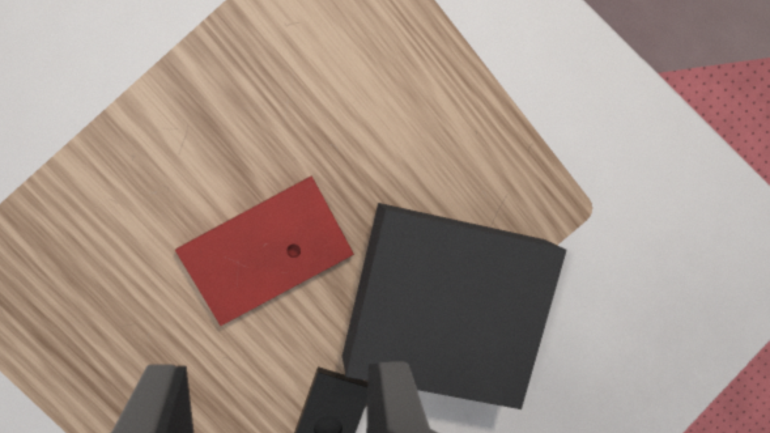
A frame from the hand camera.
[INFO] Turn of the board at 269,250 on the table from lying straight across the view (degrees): 27 deg
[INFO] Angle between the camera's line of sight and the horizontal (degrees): 79 deg
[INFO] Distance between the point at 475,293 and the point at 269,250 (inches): 5 inches
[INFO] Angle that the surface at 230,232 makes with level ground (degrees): 0 deg
